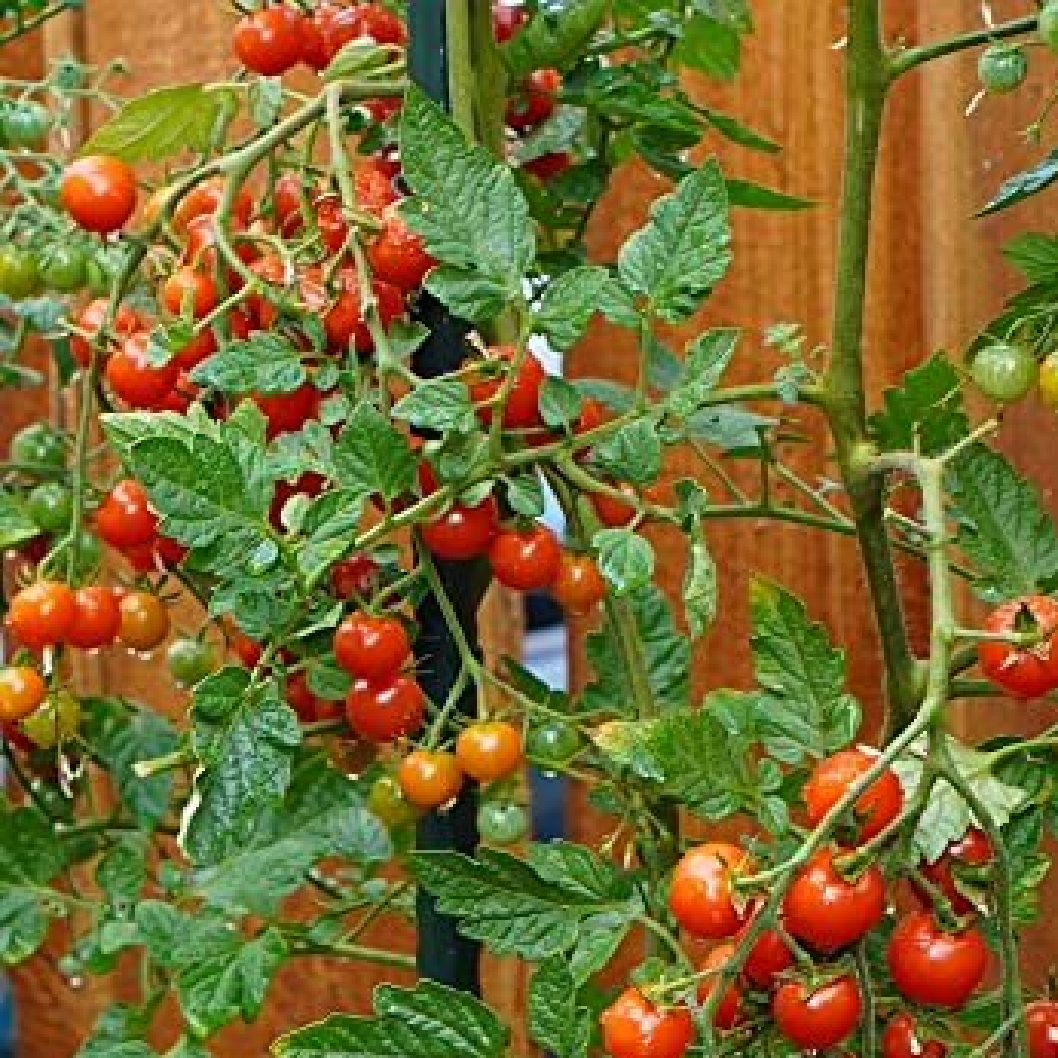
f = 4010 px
Tell me the distance from the camera to the ripening tomato seen at (1028, 646). Tell me briefly. Estimated at 37.4 in.
Tell me the distance from the camera to the spot at (273, 573). Tell me briefly. Estimated at 40.3 in.
Tell me the distance from the camera to the spot at (980, 900). Tell me briefly. Estimated at 39.2 in.
